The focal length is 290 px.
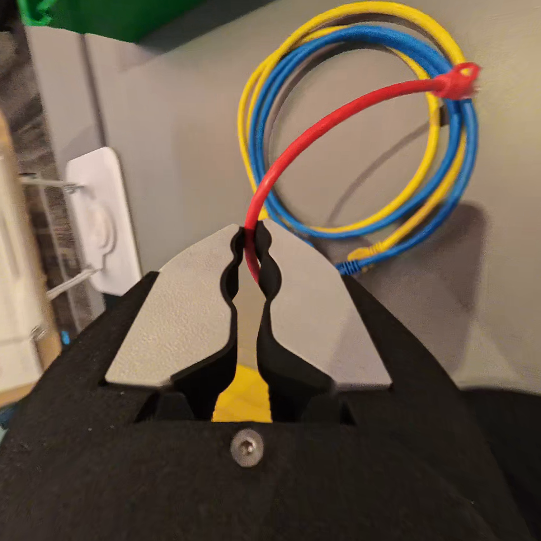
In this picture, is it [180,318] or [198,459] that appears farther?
[180,318]

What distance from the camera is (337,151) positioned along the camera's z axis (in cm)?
22.3

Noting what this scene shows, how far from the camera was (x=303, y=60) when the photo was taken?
0.20 metres

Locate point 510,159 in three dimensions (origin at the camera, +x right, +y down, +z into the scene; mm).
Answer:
(140, -67, 175)

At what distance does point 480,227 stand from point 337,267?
94mm

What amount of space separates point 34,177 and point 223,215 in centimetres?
280.5

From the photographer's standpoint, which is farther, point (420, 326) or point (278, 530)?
point (420, 326)

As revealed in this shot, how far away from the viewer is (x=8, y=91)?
6.860ft

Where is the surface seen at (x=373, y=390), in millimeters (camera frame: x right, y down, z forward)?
(22, 25, 67)

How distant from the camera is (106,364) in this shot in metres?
0.07

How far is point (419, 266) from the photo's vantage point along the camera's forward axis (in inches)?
8.62

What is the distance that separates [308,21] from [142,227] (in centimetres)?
30.9

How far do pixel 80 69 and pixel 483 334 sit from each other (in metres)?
0.55

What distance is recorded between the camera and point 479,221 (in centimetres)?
19.2

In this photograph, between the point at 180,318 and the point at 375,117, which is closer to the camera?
the point at 180,318

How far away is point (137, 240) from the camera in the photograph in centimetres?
40.4

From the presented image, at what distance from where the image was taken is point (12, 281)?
292 millimetres
